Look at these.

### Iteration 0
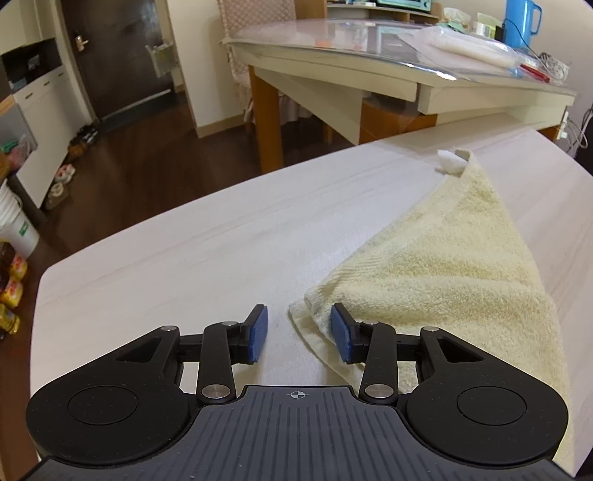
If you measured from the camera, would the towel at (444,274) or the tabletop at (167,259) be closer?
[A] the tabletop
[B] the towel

B

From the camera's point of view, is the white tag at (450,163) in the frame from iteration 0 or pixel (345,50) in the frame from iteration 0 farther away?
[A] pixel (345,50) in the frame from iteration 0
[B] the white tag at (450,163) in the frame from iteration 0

A

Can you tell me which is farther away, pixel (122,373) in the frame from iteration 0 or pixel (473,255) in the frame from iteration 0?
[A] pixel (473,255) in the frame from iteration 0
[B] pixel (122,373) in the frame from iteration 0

A


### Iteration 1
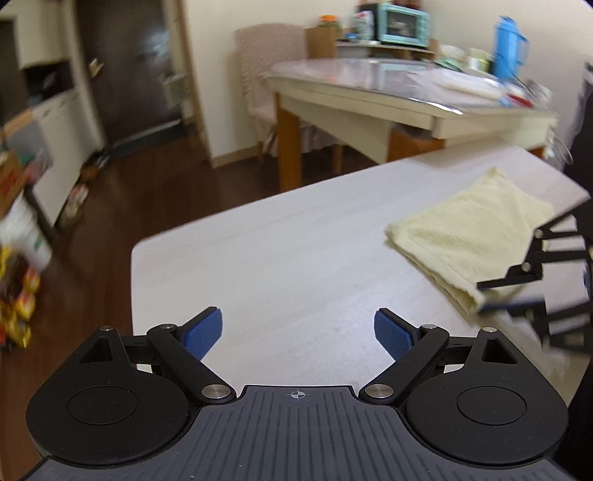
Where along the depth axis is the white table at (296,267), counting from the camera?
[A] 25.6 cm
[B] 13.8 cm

A

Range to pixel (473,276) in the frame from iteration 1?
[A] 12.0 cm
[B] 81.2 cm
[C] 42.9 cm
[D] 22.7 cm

D

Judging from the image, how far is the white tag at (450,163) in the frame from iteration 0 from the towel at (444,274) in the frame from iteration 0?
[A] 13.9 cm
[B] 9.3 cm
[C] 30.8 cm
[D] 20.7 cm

A

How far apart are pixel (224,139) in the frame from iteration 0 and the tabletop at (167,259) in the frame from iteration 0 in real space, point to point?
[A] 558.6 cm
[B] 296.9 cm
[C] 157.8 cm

C

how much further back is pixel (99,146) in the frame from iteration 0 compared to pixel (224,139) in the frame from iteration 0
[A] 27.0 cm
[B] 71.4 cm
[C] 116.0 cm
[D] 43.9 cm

A

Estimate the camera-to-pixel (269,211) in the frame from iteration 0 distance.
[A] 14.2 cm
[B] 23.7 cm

B

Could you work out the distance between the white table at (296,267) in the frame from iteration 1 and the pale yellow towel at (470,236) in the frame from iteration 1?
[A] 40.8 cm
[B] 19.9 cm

B

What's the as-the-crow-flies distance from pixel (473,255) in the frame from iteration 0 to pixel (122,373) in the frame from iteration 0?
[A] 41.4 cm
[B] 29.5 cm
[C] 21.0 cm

C

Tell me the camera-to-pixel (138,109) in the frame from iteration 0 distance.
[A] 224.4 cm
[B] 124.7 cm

A

